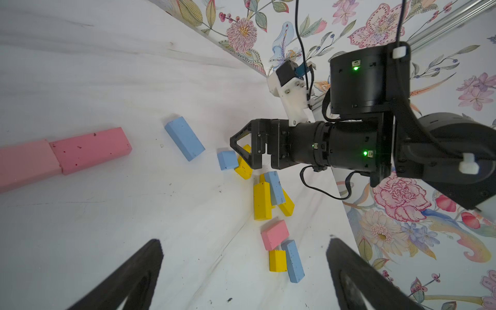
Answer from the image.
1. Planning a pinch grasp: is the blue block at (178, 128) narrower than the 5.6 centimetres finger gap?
yes
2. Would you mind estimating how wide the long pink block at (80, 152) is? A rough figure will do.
3 centimetres
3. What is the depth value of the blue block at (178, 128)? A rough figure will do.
26 centimetres
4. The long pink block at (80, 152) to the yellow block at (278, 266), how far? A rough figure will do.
30 centimetres
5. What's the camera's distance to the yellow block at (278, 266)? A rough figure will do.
29 centimetres
